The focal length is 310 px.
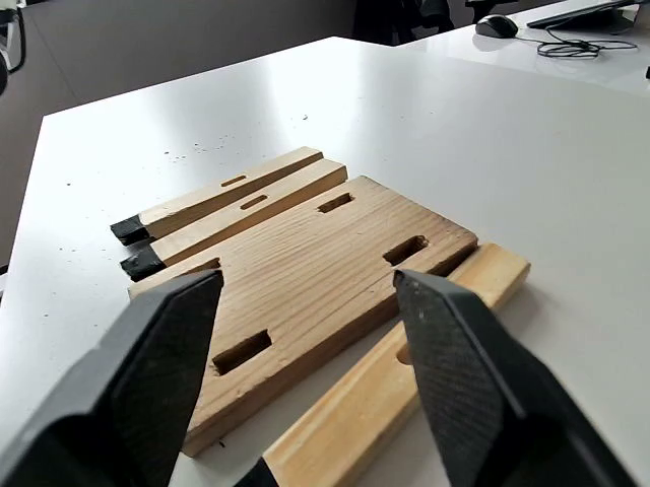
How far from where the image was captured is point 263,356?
16.0 cm

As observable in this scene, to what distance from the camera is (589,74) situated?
0.523 meters

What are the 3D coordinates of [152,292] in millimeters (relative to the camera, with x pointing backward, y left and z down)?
(-74, 40, 8)

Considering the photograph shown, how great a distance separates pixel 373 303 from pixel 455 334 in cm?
11.4

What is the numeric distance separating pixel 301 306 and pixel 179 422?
0.112 meters

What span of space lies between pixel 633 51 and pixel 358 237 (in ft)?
2.656

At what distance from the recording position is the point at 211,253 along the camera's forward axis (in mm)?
229

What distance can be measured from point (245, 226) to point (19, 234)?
0.289 meters

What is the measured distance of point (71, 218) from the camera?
35.6 cm

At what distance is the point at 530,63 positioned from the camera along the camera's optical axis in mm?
594

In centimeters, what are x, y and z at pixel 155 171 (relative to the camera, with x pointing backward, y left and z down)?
(-41.1, 21.7, -11.8)

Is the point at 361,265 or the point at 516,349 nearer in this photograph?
the point at 516,349

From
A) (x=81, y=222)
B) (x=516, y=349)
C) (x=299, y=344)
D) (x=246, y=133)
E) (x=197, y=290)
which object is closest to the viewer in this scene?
(x=516, y=349)

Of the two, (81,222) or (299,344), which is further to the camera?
(81,222)

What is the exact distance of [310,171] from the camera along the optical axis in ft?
0.990

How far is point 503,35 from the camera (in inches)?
29.97

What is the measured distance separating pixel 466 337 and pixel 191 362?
66 mm

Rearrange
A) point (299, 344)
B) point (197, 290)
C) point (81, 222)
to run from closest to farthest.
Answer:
point (197, 290) → point (299, 344) → point (81, 222)

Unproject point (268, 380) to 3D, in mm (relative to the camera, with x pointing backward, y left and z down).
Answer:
(-153, 25, 60)

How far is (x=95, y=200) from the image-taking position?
38.0 cm

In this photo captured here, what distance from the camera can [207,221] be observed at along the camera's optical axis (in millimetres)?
264

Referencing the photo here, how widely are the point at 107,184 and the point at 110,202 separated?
0.178 ft
